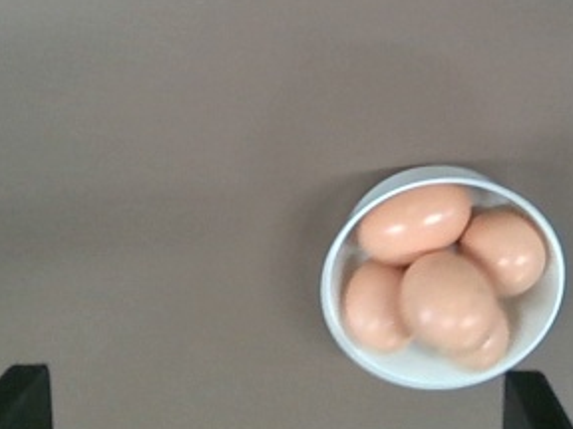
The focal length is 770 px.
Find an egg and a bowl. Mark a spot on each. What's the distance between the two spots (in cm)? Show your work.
Egg: at (420, 221), depth ≈ 37.7 cm
Bowl: at (416, 366), depth ≈ 39.9 cm
Difference across the image ≈ 7.9 cm
Depth difference = 39.9 - 37.7 = 2.2 cm
Distance = √(difference across the image² + depth difference²) = √(7.9² + 2.2²) = 8.2 cm
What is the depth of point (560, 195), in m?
0.416
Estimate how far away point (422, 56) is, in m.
0.391
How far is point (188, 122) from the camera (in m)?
0.401
